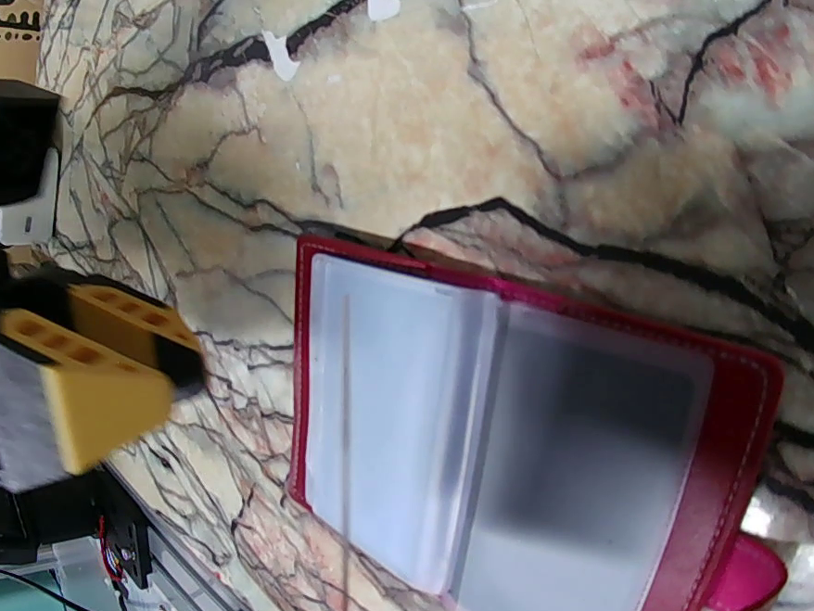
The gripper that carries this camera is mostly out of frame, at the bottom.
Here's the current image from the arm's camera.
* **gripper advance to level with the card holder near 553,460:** 4.9 centimetres
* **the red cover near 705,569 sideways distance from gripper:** right by 7.7 centimetres
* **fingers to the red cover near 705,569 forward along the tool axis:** 1.2 centimetres
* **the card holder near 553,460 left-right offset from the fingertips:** right by 4.7 centimetres
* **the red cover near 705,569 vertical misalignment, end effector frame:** down by 2.0 centimetres
